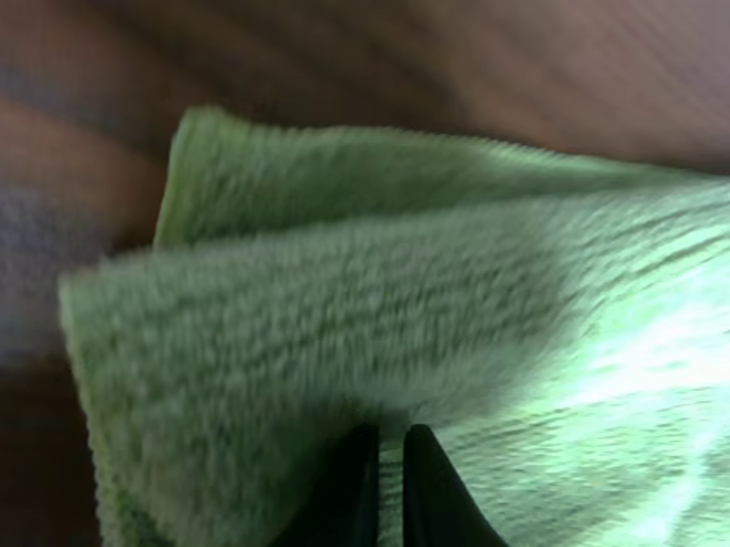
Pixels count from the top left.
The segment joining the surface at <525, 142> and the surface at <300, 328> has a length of 7 cm.
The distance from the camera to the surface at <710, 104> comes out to 16 cm.
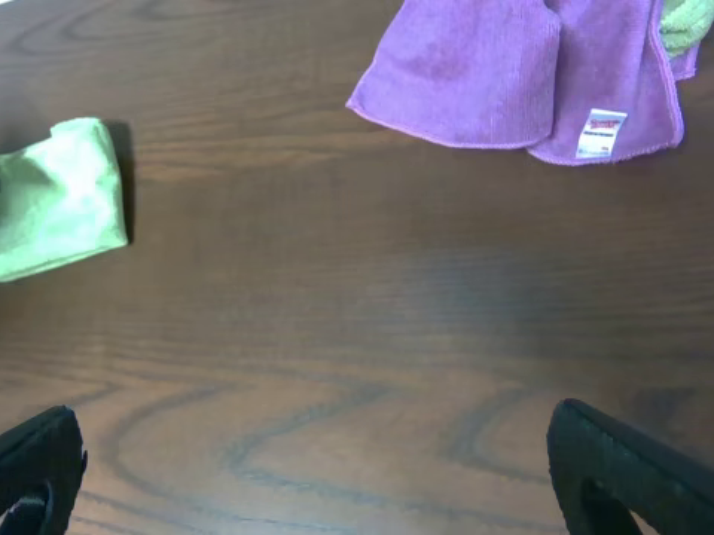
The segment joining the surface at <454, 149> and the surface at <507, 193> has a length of 5 cm.
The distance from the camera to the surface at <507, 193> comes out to 34 cm.
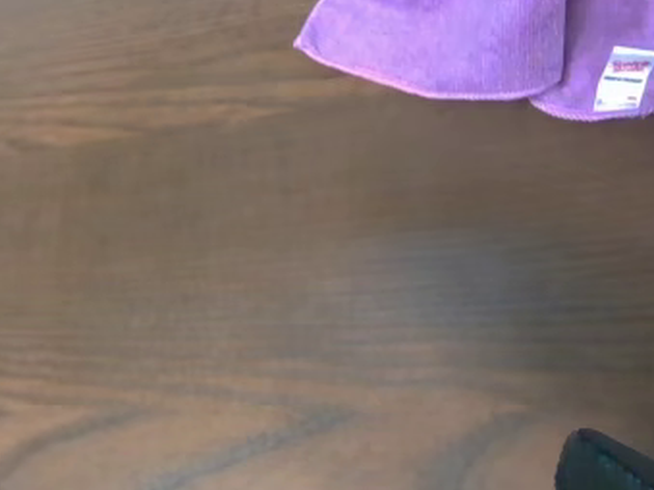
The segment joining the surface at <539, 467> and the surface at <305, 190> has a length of 18 cm.
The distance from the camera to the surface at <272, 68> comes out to 40 cm.
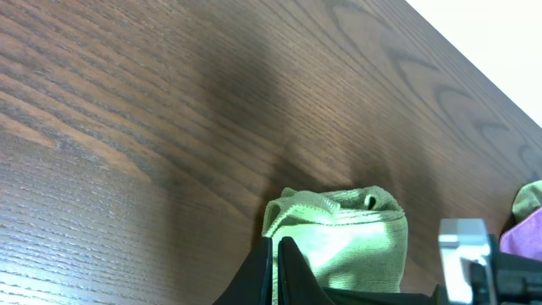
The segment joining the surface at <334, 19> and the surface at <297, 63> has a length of 8 cm.
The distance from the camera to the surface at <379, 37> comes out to 34 cm.
